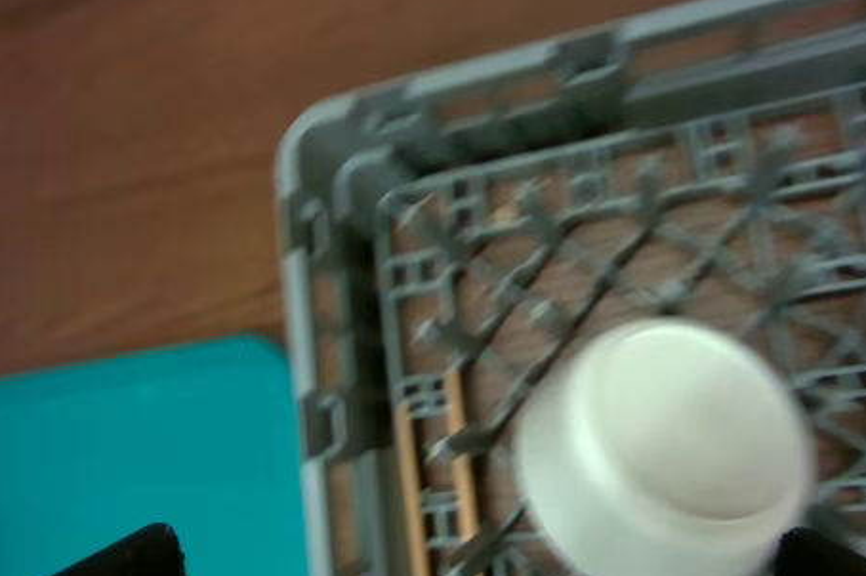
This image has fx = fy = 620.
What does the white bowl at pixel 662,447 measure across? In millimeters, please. 113 millimeters.
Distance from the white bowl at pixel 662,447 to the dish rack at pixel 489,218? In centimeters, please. 18.0 centimeters.
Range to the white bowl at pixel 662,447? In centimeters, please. 22.4 centimeters.
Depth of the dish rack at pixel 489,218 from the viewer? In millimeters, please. 356 millimeters.
